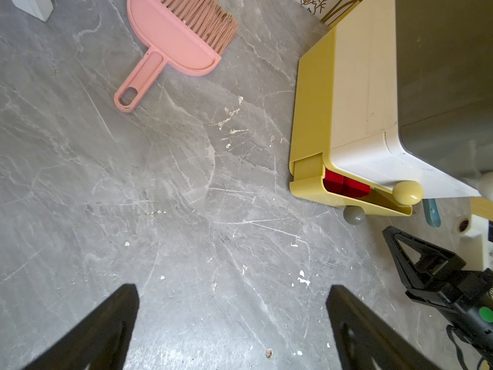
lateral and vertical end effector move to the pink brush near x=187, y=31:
5.2 centimeters left; 12.6 centimeters up
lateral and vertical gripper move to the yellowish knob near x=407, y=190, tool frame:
20.8 centimeters right; 3.2 centimeters down
